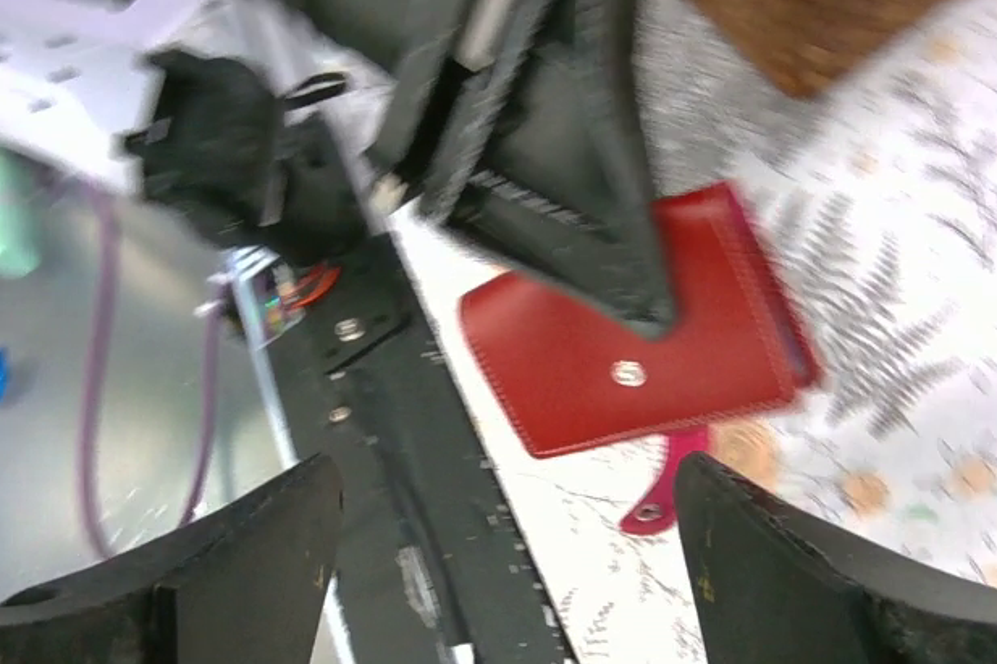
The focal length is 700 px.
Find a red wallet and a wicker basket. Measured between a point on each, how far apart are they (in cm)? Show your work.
Red wallet: pixel (597, 388), depth ~ 24.7 cm
Wicker basket: pixel (805, 29), depth ~ 31.1 cm
Offset across the image ~ 19.0 cm
Depth offset = 31.1 - 24.7 = 6.4 cm
Straight-line distance = sqrt(offset across the image**2 + depth offset**2) = sqrt(19.0**2 + 6.4**2) = 20.0 cm
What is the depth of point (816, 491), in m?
0.315
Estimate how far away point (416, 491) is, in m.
0.404
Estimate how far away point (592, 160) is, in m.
0.199
